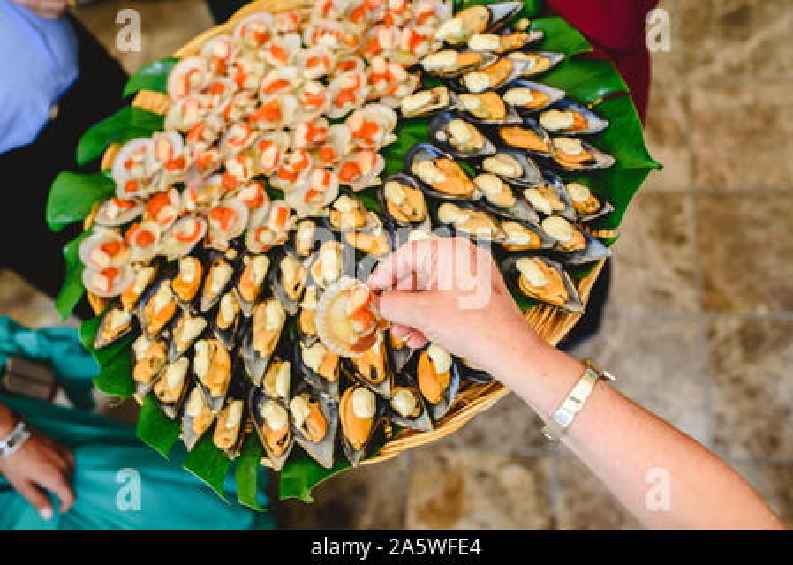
For the cooked mussel located at [262, 336], the width is 1.1 in.
The distance of the open mussel shell located at [271, 426] from the cooked mussel located at [262, 336] is about 2.7 in.
The physical length of the open mussel shell located at [271, 426] comes to roughly 2.4 in.
